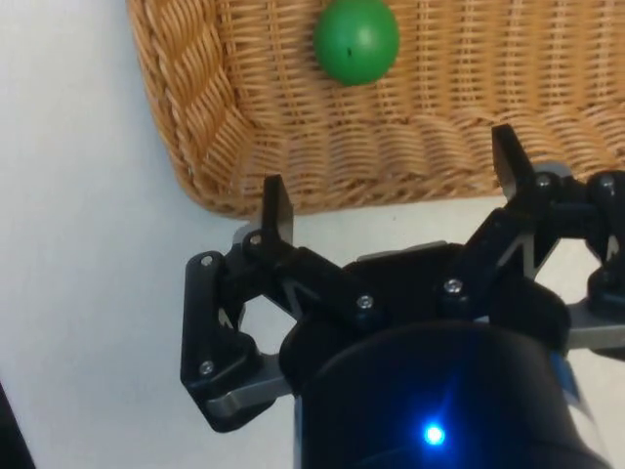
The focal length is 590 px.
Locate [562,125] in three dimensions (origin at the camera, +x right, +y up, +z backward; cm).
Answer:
(14.0, 6.7, -33.7)

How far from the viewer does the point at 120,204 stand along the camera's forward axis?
0.39 m

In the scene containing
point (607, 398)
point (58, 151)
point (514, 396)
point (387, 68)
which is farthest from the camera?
point (607, 398)

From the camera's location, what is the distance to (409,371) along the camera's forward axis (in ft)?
0.38

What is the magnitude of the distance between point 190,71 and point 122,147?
95 millimetres

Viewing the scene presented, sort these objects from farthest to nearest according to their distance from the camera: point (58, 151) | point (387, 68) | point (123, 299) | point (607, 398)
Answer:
point (607, 398) > point (123, 299) > point (58, 151) > point (387, 68)

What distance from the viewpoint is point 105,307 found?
17.02 inches

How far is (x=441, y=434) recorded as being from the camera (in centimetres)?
10.3

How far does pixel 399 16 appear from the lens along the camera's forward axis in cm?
32.0

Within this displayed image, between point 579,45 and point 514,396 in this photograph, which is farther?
point 579,45

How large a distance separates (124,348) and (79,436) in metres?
0.10

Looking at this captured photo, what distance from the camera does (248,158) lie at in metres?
0.34

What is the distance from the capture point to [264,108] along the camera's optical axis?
0.34 metres

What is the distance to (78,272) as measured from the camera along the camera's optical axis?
1.374ft

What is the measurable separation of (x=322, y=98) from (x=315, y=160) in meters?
0.04

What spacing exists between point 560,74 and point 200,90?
0.20m

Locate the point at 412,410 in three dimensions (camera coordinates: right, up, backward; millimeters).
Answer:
(18, -30, -108)

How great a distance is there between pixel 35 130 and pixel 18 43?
52 mm

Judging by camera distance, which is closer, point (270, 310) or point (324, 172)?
point (324, 172)

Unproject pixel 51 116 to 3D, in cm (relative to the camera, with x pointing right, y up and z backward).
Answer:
(-16.1, 7.9, -36.7)

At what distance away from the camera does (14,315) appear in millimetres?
436

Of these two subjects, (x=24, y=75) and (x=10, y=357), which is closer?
(x=24, y=75)

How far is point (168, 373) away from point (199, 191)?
0.20m
